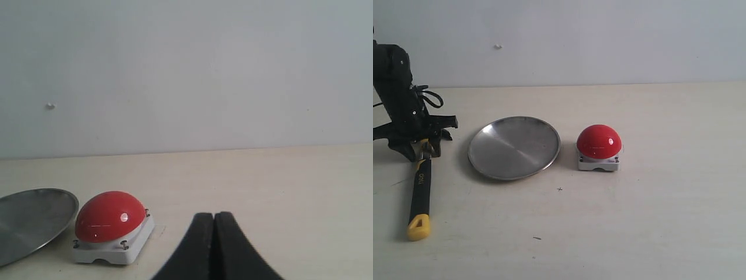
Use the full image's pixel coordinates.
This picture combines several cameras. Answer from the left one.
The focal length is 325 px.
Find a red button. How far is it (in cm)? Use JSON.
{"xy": [110, 215], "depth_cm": 41.3}
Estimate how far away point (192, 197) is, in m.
0.543
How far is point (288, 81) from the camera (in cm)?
62.5
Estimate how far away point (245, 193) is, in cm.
53.7
